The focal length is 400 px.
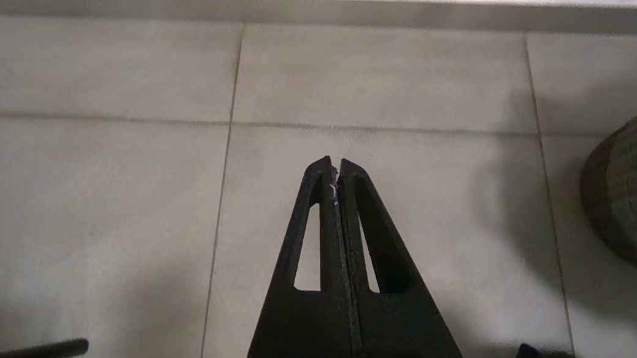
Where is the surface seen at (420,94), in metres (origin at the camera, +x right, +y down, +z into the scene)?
(0.197, -0.166, 0.799)

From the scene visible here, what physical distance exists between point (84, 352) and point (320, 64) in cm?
66.9

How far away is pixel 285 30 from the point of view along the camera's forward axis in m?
0.843

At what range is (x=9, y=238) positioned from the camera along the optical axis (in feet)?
2.270

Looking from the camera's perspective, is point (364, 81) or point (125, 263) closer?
point (125, 263)

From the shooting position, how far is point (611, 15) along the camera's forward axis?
0.800 metres

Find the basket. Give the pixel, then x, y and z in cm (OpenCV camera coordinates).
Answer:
(624,203), at (43.6, 3.6, 59.0)

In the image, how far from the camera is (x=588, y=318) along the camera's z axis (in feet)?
2.192

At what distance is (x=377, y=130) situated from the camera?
2.535 feet

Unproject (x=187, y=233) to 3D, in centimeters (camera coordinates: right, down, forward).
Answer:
(-23.3, 9.6, 70.1)

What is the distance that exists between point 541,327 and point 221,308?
0.527 metres

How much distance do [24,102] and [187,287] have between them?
1.671 feet

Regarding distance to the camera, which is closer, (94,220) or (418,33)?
(94,220)

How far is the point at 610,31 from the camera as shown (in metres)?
0.835

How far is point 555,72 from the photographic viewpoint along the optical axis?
0.816 meters

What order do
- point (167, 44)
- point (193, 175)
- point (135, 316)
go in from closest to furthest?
point (135, 316) < point (193, 175) < point (167, 44)

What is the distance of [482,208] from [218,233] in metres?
0.470

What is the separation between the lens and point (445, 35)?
842mm
